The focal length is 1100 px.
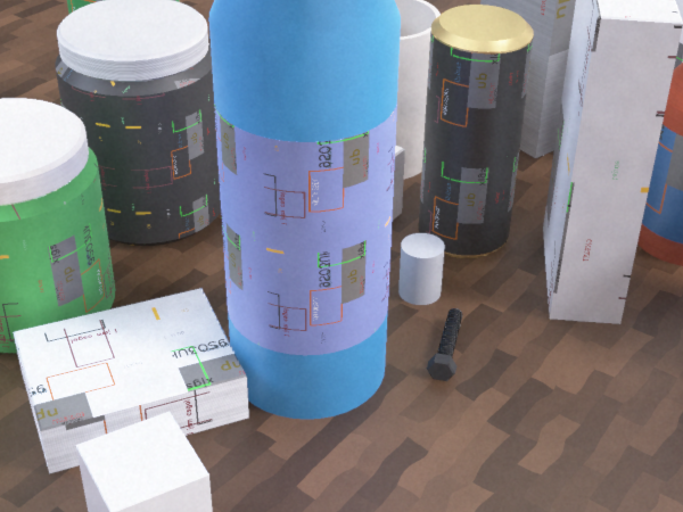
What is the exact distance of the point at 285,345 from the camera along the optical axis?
49.3cm

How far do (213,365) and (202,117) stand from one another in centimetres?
15.5

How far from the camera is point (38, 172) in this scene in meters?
0.500

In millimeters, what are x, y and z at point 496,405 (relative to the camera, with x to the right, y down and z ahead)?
(75, 72, 526)

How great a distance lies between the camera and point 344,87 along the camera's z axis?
16.51 inches

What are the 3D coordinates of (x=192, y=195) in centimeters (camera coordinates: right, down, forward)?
(-8.2, -3.4, 61.6)

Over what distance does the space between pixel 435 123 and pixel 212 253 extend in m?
0.147

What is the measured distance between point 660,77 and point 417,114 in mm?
202

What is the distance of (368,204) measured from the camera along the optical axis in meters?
0.459

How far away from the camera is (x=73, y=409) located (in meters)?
0.484

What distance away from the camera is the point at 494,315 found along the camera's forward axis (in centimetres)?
58.2

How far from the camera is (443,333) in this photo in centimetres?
55.7

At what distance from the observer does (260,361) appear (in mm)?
505

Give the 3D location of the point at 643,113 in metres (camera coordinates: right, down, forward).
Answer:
(0.140, -0.066, 0.503)

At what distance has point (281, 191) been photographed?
445mm
